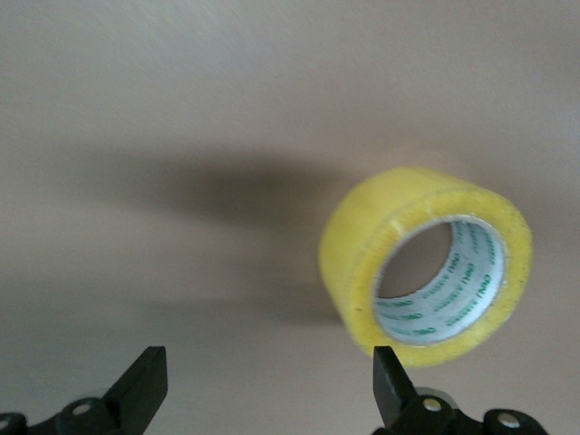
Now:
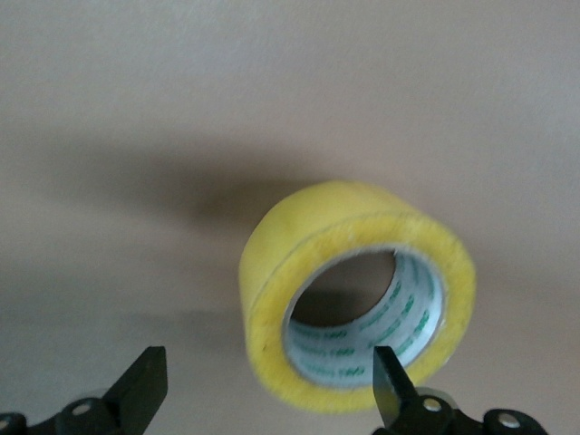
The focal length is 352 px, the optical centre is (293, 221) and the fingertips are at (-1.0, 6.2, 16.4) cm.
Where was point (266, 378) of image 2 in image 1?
[358, 336]
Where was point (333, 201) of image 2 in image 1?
[407, 182]
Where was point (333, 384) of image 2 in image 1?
[411, 341]
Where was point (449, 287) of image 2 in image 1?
[510, 251]
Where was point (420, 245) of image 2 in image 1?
[484, 214]
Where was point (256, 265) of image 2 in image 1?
[343, 242]
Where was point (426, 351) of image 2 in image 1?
[490, 309]
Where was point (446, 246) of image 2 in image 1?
[506, 215]
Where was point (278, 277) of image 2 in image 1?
[370, 248]
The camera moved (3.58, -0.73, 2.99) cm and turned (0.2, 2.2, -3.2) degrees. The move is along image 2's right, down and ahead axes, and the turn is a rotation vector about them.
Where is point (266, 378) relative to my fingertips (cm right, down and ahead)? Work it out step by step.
Match in image 1: (358, 336)
Lens distortion: small
Corrected for the turn = (358, 336) rotated by (-0.2, -2.2, 3.2) degrees = (338, 340)
Disparity in x = 338 - 266 = 72 px
Pixels from centre = 338 - 293 = 45 px
Depth = (focal length × move right - pixels from centre × move ahead) / disparity = (352 × 3.58 - 45 × 2.99) / 72 = (1260.16 - 134.55) / 72 = 1125.61 / 72 = 15.6 cm
Right of the camera = (x - centre x) × depth / focal length = (266 - 293) × 15.6 / 352 = -1.2 cm
Down from the camera = (y - centre y) × depth / focal length = (378 - 221) × 15.6 / 352 = 7.0 cm
Offset = (right, down, depth) - fingertips = (-1.2, 7.0, 15.6) - (-1.0, 6.2, 16.4) = (-0.2, 0.8, -0.8) cm
Between the fingers? yes
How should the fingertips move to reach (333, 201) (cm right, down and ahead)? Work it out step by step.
Match in image 1: (407, 182)
Lens distortion: small
Corrected for the turn = (407, 182) rotated by (-0.2, -2.2, 3.2) degrees = (394, 190)
Disparity in x = 394 - 333 = 61 px
Pixels from centre = 394 - 293 = 101 px
Depth = (focal length × move right - pixels from centre × move ahead) / disparity = (352 × 3.58 - 101 × 2.99) / 61 = (1260.16 - 301.99) / 61 = 958.17 / 61 = 15.7 cm
Right of the camera = (x - centre x) × depth / focal length = (333 - 293) × 15.7 / 352 = 1.8 cm
Down from the camera = (y - centre y) × depth / focal length = (201 - 221) × 15.7 / 352 = -0.9 cm
Offset = (right, down, depth) - fingertips = (1.8, -0.9, 15.7) - (-1.0, 6.2, 16.4) = (2.8, -7.1, -0.7) cm
Between the fingers? no
